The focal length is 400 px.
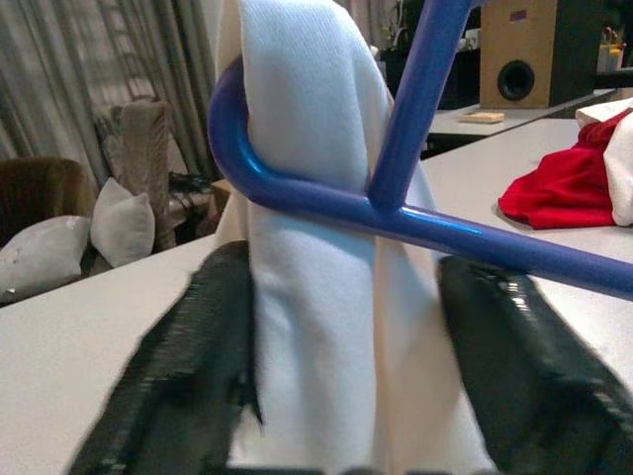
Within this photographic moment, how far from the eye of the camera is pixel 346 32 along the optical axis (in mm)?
79

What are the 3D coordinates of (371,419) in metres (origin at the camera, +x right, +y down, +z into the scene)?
(0.011, 0.037, 0.083)

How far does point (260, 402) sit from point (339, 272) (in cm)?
2.9

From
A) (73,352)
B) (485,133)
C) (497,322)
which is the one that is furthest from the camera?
(485,133)

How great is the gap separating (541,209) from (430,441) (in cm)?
44.6

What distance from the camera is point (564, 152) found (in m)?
0.507

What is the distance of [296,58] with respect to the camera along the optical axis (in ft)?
0.249

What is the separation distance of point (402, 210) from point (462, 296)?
0.022m

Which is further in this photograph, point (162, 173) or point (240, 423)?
point (162, 173)

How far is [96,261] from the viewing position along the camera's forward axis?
3.479 ft

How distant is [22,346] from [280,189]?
41.7 centimetres

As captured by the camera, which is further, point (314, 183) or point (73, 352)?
point (73, 352)

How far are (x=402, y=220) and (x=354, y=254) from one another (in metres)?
0.012

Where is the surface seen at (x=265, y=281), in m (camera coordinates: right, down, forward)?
(-0.011, 0.008, 0.080)

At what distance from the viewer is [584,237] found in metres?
0.400

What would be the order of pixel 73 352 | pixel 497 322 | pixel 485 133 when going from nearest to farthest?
pixel 497 322
pixel 73 352
pixel 485 133

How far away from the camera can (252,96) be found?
7.7cm

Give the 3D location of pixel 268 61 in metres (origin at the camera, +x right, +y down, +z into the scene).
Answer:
(-0.009, -0.033, 0.075)

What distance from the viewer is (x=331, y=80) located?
0.257 feet

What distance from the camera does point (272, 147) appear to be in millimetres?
79

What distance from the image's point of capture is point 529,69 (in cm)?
100.2
